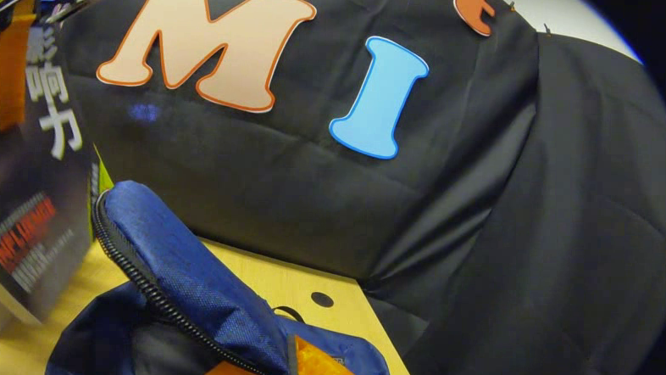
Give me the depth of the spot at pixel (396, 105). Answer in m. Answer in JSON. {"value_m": 0.535}
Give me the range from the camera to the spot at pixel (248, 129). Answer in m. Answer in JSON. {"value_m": 0.476}
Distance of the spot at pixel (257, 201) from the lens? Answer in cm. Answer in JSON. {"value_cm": 52.1}
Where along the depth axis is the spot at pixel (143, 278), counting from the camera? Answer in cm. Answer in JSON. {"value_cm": 7.6}
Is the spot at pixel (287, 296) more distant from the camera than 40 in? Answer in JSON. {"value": false}
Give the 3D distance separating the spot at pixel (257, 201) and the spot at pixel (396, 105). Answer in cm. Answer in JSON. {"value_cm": 36.2}
